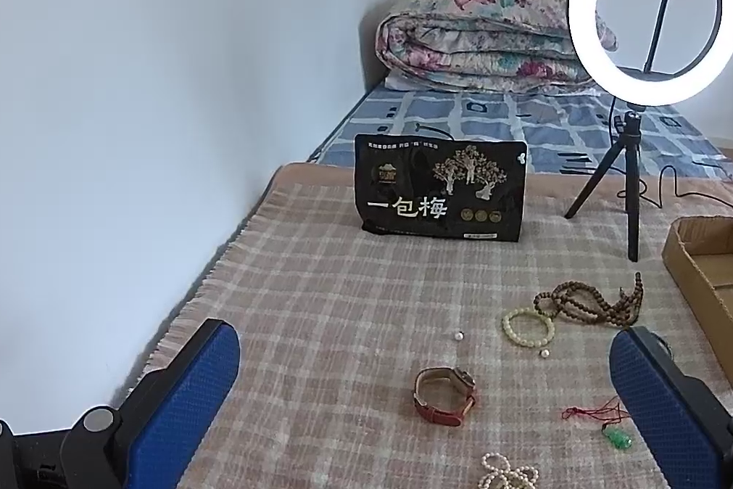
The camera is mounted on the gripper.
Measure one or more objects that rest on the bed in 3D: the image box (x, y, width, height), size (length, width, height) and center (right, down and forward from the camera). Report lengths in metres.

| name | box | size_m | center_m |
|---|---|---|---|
| red strap watch | [413, 367, 64, 60] | [0.059, 0.056, 0.015] | [0.072, 0.146, 0.405] |

